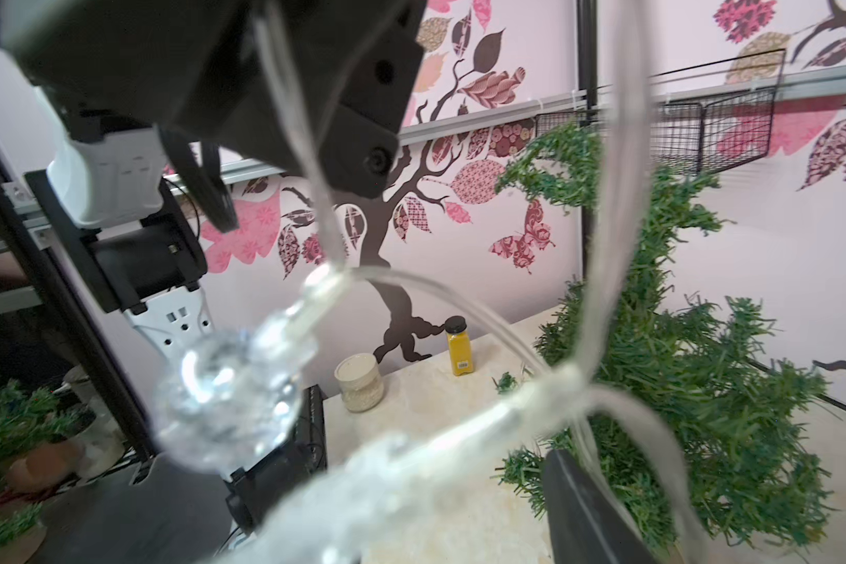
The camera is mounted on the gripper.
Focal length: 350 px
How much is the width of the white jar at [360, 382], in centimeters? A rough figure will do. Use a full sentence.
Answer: To fit around the white jar at [360, 382], the fingers should spread 8 cm.
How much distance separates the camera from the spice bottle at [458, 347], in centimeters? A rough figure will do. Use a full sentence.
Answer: The estimated depth of the spice bottle at [458, 347] from the camera is 68 cm.
